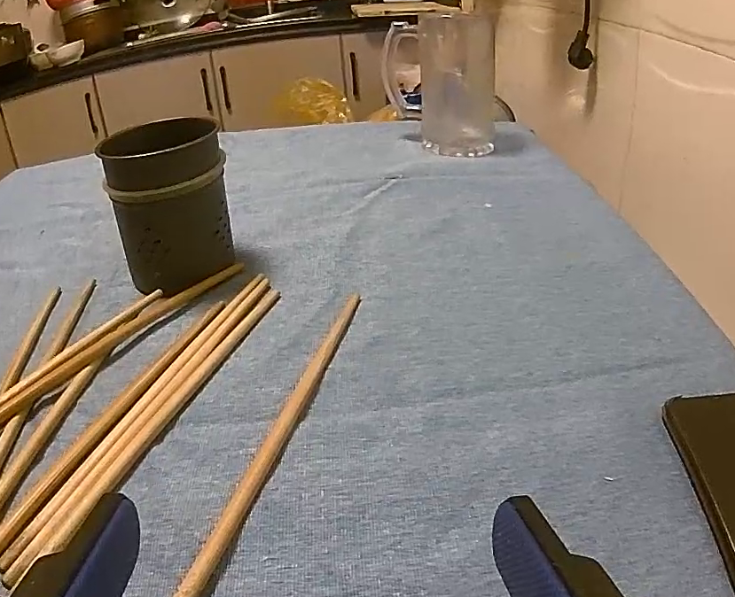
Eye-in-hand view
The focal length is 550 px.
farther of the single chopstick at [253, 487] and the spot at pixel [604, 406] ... The spot at pixel [604, 406]
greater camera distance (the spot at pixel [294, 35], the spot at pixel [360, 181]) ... The spot at pixel [294, 35]
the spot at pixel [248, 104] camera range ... 147.5 centimetres
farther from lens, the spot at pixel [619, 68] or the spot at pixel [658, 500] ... The spot at pixel [619, 68]
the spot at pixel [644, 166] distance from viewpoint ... 59.6 centimetres
